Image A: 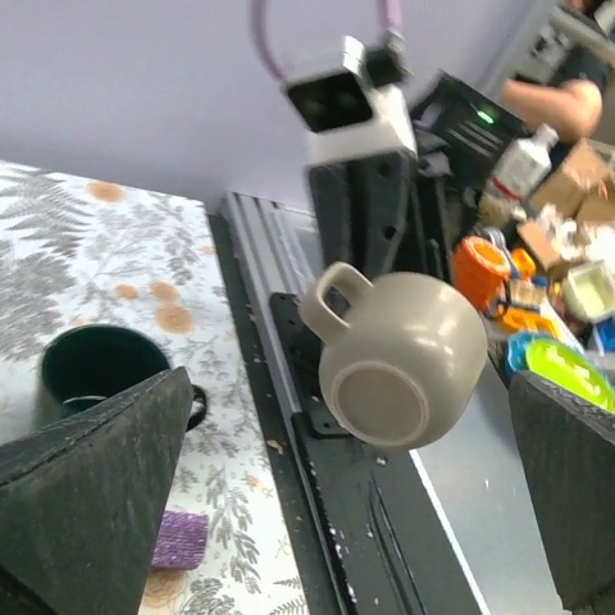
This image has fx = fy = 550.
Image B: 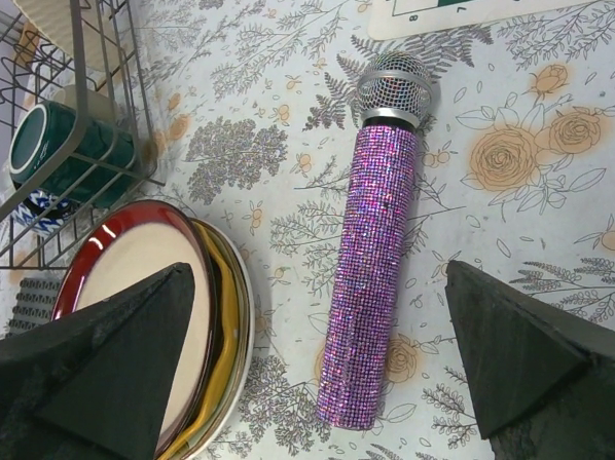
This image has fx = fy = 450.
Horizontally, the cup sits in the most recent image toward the left.
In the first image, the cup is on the right.
